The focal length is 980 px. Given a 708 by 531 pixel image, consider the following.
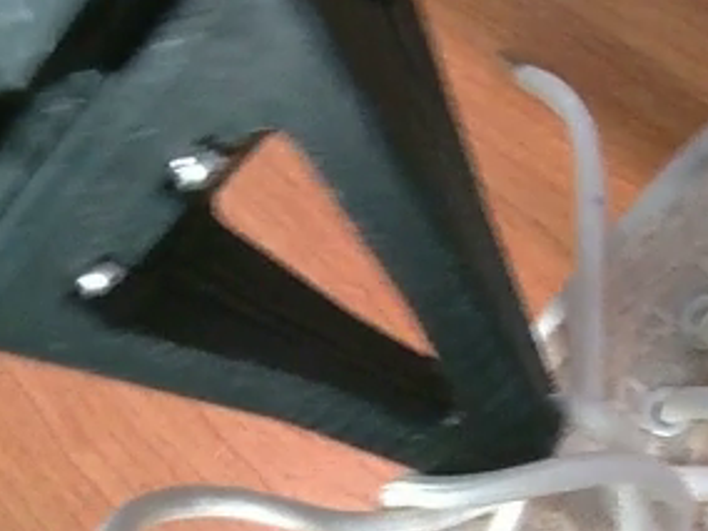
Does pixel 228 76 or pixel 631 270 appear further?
pixel 631 270

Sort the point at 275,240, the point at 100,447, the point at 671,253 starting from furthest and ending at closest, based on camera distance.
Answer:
the point at 100,447
the point at 275,240
the point at 671,253

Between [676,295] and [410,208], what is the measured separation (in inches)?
2.67

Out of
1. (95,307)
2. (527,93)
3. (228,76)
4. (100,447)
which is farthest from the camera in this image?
(100,447)

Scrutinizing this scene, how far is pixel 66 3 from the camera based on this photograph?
8.3 cm

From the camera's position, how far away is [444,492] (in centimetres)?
13.4

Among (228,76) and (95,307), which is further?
(95,307)

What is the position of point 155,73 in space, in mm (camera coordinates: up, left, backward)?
(19, 20, -104)

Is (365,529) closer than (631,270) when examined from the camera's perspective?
Yes

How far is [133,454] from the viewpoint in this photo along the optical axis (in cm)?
28.3

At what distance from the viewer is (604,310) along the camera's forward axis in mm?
164

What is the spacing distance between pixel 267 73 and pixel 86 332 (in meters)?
0.04

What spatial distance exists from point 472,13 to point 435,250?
144 millimetres

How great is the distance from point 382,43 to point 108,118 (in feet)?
0.11

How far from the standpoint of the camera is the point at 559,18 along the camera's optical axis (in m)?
0.23

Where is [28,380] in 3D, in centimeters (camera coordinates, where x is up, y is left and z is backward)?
(-3.7, 10.4, -31.2)

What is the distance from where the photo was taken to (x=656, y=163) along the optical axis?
0.21 meters

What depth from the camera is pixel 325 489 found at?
0.25 meters

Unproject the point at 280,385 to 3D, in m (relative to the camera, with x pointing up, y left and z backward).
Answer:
(-0.016, 0.010, -0.131)

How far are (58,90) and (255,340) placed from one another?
43 mm

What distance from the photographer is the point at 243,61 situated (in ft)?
0.34

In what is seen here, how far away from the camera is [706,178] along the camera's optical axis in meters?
0.16
